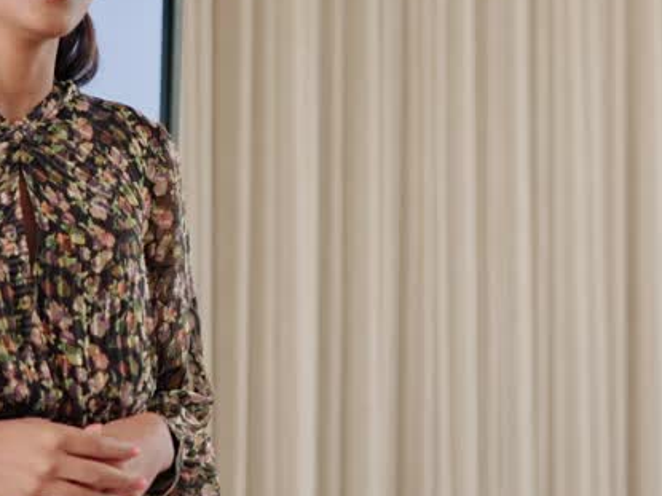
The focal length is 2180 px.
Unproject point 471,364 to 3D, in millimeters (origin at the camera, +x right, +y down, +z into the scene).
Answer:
(297, 246, 4610)

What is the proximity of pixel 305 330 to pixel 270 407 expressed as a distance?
0.17m

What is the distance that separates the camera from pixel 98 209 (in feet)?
8.18

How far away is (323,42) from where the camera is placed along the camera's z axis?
14.7 feet

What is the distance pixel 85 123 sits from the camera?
2.60 meters

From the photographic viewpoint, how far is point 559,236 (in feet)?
15.8

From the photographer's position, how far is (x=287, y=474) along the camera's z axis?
4284 millimetres

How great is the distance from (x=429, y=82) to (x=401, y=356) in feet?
1.92

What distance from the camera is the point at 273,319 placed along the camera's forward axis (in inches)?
170

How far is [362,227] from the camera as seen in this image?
4.48m

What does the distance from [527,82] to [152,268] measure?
231 cm

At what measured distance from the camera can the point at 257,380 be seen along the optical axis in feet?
14.1

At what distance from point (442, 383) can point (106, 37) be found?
166 cm

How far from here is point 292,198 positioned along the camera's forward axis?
4347 millimetres

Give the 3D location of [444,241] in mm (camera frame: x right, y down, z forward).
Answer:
(240, -14, 4616)

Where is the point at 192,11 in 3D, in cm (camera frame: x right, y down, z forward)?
(-27, -46, 425)
